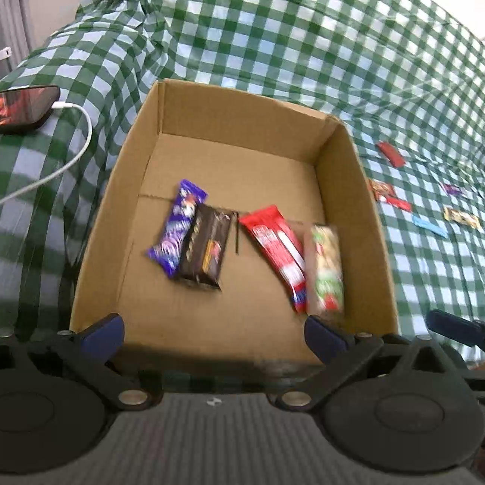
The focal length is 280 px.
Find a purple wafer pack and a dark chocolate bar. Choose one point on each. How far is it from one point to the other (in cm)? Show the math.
Purple wafer pack: pixel (166, 251), depth ≈ 29.3 cm
Dark chocolate bar: pixel (204, 244), depth ≈ 30.8 cm
Offset across the image ≈ 4.0 cm
Depth offset = 30.8 - 29.3 = 1.5 cm
Total distance = sqrt(offset across the image^2 + depth offset^2) = sqrt(4.0^2 + 1.5^2) = 4.3 cm
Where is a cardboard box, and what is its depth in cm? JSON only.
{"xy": [256, 152], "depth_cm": 41.6}
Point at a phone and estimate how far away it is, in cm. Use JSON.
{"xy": [13, 112], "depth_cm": 20.4}
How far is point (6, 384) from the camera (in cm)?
5.1
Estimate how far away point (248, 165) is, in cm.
40.0
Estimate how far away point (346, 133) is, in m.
0.333
